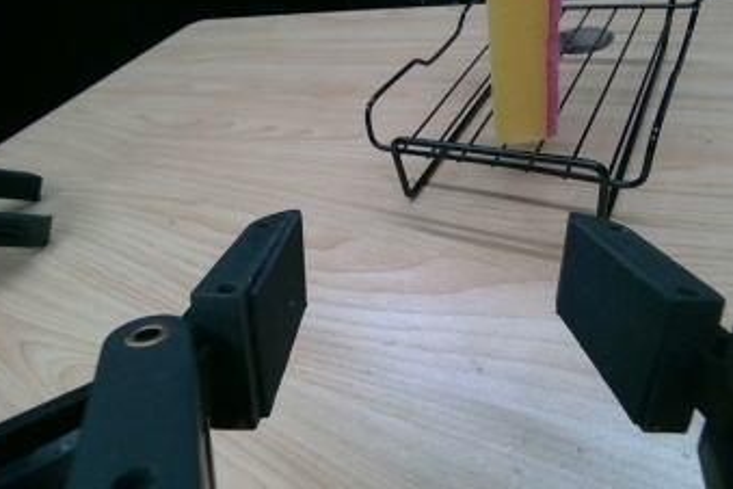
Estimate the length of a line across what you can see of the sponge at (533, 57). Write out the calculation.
Real size ~ 2.9 cm
Endpoints: (491, 57), (558, 57)
Apparent size = 558 - 491 = 67 px
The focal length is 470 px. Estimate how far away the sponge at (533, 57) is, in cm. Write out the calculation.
Distance = focal length * real size / apparent size = 470 * 2.9 / 67 = 20.3 cm
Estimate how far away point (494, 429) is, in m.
0.175
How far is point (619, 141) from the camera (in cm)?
27.0
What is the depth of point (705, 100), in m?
0.284
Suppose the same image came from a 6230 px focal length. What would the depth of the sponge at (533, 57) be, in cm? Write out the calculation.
Distance = focal length * real size / apparent size = 6230 * 2.9 / 67 = 269.7 cm
